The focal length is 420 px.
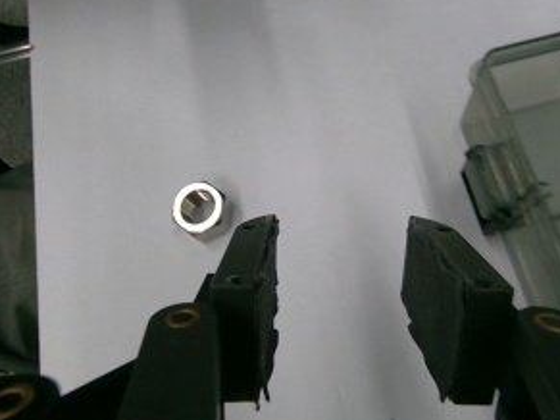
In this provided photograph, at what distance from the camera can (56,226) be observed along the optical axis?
0.193 m

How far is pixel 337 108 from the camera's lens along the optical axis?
185 mm

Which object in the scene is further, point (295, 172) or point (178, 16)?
point (178, 16)

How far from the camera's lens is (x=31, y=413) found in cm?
5.2

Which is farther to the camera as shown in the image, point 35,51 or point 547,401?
point 35,51

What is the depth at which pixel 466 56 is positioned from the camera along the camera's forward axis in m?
0.182

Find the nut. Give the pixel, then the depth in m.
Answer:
(201, 210), 0.180 m

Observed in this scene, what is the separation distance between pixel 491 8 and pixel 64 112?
0.209m

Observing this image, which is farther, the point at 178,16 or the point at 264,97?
the point at 178,16

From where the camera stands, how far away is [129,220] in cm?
18.7

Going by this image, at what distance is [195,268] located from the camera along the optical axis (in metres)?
0.174

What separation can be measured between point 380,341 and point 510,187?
0.070 metres

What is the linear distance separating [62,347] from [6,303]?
5.53 inches

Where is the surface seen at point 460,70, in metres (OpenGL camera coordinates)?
(0.079, 0.061, -0.180)

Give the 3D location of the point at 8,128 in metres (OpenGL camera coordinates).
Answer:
(-0.644, 0.194, -1.023)

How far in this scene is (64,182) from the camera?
200mm

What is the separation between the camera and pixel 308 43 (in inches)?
7.85

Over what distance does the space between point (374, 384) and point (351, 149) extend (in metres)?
0.093
